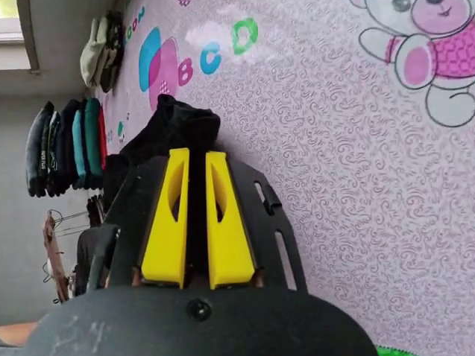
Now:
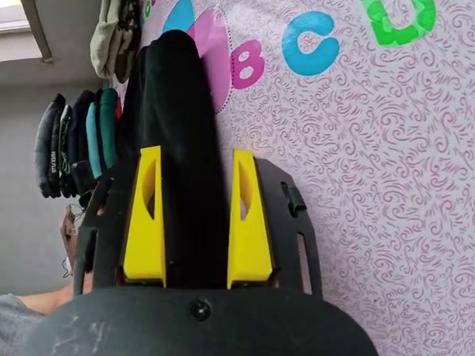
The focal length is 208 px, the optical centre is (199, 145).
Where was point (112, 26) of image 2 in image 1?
[101, 45]
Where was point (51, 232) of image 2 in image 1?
[30, 240]
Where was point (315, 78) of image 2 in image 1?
[212, 75]
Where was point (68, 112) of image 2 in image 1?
[57, 118]
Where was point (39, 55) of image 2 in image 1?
[27, 66]
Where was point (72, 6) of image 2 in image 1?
[63, 24]
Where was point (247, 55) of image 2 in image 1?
[185, 67]
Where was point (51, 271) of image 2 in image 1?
[29, 279]
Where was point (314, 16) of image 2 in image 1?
[213, 44]
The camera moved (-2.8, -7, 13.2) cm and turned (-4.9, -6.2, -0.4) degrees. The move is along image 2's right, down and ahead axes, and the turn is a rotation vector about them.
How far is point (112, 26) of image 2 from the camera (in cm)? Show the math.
Same point in image 1: (101, 45)
Lens distortion: too large to triangulate
Estimated depth ≈ 45.3 cm
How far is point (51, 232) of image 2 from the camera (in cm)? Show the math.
Same point in image 1: (30, 240)
Lens distortion: too large to triangulate
Estimated depth ≈ 153.6 cm
